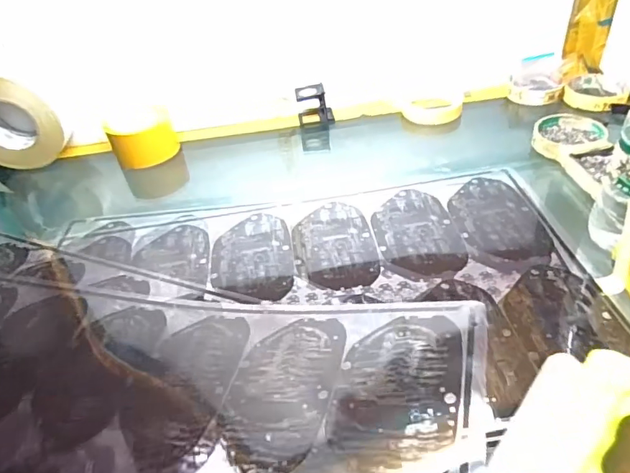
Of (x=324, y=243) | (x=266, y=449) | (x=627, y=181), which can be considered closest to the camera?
(x=266, y=449)

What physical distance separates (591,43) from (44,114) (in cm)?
84.7

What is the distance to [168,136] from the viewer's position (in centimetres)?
71.7

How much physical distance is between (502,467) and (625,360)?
0.088m

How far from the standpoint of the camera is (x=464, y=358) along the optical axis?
32.1 cm

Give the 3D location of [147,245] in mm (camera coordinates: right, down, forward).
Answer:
(-195, 10, 549)

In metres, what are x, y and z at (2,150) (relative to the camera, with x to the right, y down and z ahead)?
(-0.456, -0.126, 0.693)

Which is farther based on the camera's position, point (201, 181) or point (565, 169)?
point (201, 181)

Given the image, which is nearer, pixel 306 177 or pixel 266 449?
pixel 266 449

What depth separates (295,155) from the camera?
822 mm

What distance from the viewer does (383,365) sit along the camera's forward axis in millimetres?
340

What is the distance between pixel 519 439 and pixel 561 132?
50.3 cm

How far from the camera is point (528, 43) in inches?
30.93

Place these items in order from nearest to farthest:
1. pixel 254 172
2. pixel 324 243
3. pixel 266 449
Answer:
1. pixel 266 449
2. pixel 324 243
3. pixel 254 172

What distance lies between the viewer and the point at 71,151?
0.741 metres

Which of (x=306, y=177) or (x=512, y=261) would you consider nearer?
(x=512, y=261)

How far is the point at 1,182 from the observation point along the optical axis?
0.748m

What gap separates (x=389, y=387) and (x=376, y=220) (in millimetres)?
253

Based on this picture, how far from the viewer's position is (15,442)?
1.244ft

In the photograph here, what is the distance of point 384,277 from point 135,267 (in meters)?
0.272

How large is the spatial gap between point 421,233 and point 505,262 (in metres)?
0.091

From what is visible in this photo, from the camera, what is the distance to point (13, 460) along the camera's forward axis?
37.1 cm

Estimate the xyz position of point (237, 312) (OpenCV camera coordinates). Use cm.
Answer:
(-7.3, 7.2, 44.8)
